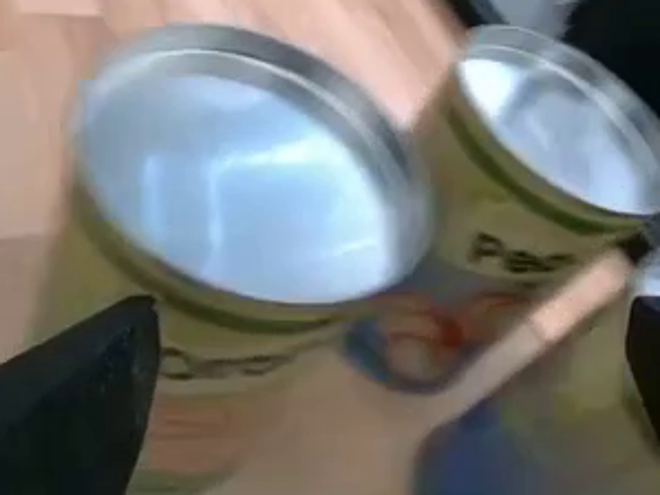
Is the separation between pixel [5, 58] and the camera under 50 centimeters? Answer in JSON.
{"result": true}
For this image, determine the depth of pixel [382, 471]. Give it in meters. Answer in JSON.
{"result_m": 0.215}
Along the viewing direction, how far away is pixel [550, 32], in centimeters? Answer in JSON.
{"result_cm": 248.6}
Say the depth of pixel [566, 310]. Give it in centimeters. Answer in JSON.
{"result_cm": 36.2}
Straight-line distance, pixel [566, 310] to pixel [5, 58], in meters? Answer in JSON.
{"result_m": 0.290}
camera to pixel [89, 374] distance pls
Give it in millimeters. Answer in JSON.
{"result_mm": 82}
